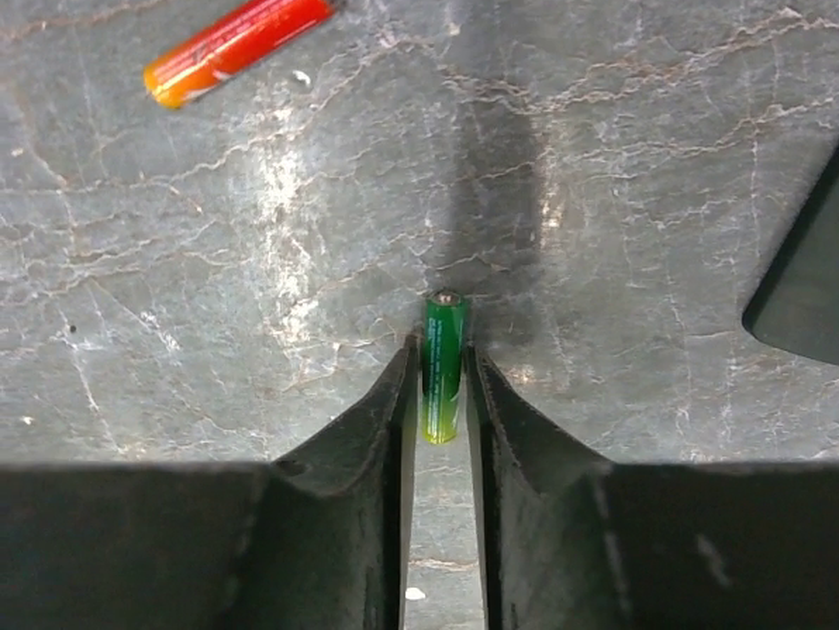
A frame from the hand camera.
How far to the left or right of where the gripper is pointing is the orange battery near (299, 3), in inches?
1.1 inches left

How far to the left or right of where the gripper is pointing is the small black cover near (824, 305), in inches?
3.8 inches right

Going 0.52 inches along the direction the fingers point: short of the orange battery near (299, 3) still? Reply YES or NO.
YES

